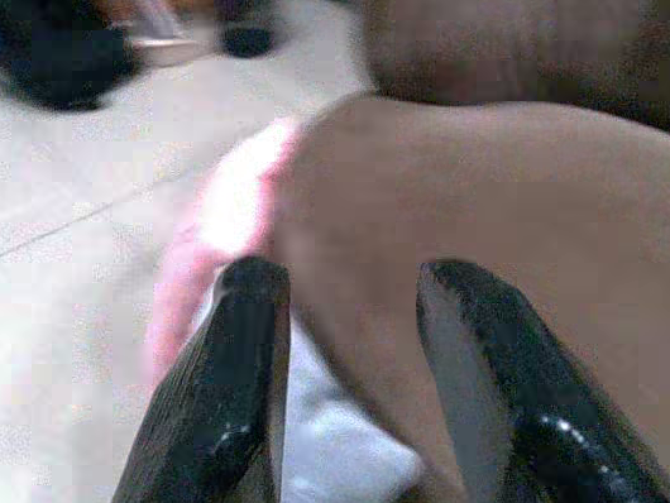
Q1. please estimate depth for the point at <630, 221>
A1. 447 mm

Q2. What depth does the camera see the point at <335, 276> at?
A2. 424 mm

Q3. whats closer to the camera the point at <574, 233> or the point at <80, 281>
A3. the point at <574, 233>

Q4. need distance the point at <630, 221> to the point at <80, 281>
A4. 829 mm

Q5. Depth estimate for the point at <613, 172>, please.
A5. 507 mm

